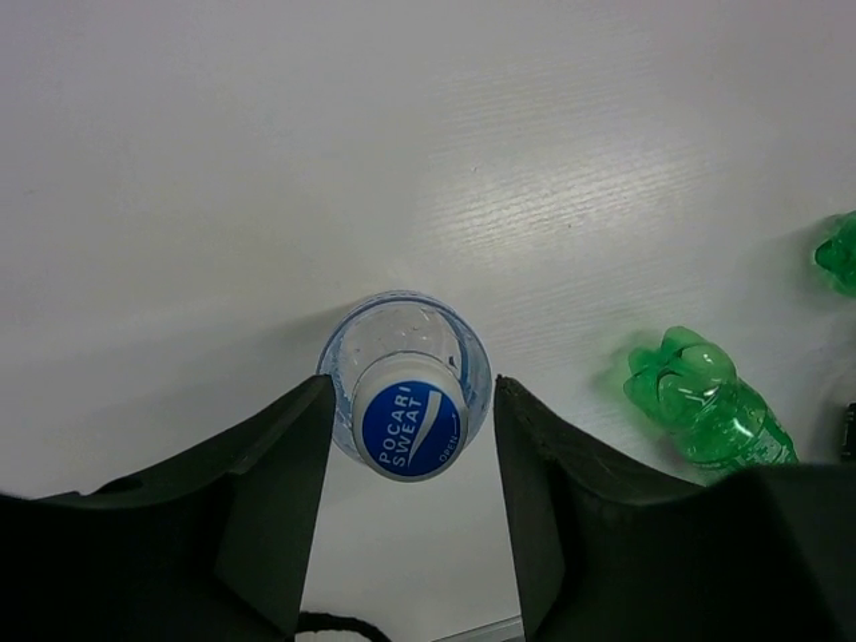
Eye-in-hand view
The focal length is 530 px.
If the cap near (411, 417) were turned to face away from the green bottle near (685, 384), which way would it face in the image, right or left? Format: JSON -> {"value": "left"}
Would a hand coming straight in from the left edge of the frame pass the green bottle near (685, 384)'s horizontal position before reaching the cap near (411, 417)'s? Format: JSON -> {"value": "no"}
Suppose a cable pulls the green bottle near (685, 384) and the cap near (411, 417) toward the lens at the same speed. Does the cap near (411, 417) arrive first? Format: JSON -> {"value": "yes"}
If the rule is 'grab the cap near (411, 417) unless it is closer to the camera than the green bottle near (685, 384)', should the cap near (411, 417) be grabbed? Format: JSON -> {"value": "no"}
